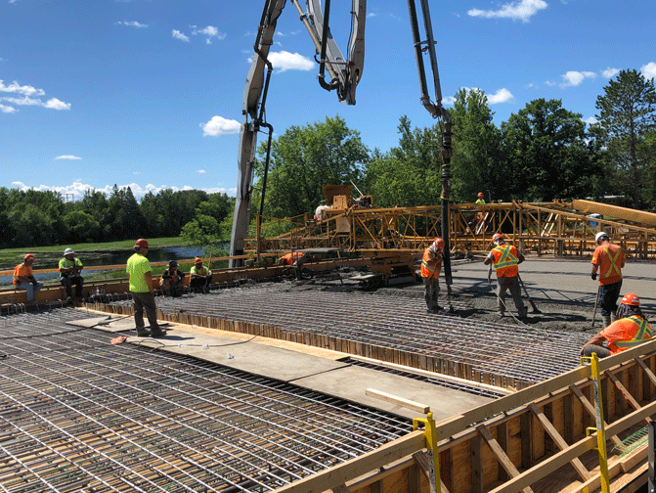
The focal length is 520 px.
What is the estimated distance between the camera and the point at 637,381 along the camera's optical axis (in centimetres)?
618

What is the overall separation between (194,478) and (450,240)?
12.6 metres

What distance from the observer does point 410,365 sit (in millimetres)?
6914

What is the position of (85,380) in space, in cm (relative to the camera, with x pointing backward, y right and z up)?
(-721, -326, -180)

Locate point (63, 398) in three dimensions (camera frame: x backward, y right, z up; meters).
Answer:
(-6.44, -3.18, -1.83)

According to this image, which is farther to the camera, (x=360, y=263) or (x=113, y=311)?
(x=360, y=263)

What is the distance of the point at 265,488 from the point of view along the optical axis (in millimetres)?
3949

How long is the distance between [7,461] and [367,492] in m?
3.34

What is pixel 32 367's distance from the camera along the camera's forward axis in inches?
317

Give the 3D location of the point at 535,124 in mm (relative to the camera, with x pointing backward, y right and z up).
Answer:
(-52509, 21061, 12363)

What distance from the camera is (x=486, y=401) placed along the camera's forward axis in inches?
216

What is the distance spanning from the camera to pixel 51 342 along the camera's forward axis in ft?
32.3

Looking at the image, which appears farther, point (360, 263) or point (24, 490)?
point (360, 263)

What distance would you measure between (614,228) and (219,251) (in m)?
53.8

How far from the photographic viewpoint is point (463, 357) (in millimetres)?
7713

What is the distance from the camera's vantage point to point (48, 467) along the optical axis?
4.59 m

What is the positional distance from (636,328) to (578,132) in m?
50.8

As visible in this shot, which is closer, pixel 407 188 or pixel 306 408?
pixel 306 408

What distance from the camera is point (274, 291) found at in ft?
56.1

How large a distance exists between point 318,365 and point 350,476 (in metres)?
4.04

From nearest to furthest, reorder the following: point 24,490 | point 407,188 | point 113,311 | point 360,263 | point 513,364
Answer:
point 24,490
point 513,364
point 113,311
point 360,263
point 407,188

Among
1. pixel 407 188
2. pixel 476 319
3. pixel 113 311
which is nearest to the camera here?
pixel 476 319

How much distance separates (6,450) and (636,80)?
71.5 metres
